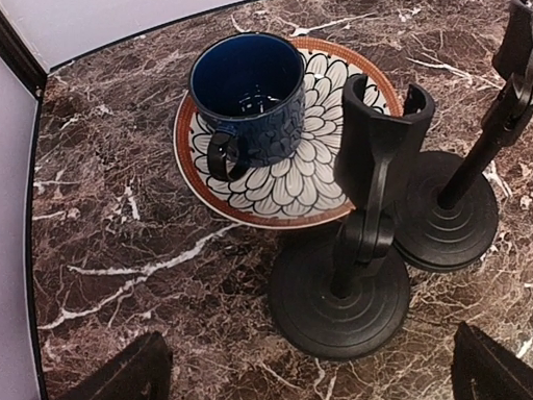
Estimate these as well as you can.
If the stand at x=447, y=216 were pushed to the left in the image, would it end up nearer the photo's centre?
yes
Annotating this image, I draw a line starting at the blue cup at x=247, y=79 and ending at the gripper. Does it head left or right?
right
